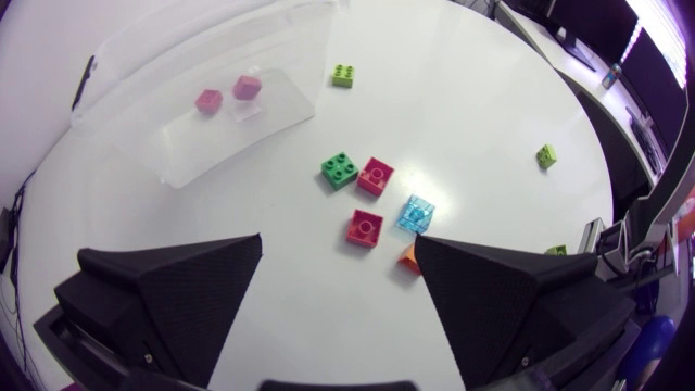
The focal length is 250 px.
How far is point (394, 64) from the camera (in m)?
0.407
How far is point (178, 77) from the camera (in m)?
0.153
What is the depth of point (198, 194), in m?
0.275
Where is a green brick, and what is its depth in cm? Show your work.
Location: (339, 169)
Edge pixels: (332, 157), (347, 182)
Size in pixels = √((347 - 332)² + (182 - 157)²) = 29 px
Real size ≈ 3.4 cm
Depth = focal length · real size / size in pixels = 250 · 3.4 / 29 = 29.3 cm
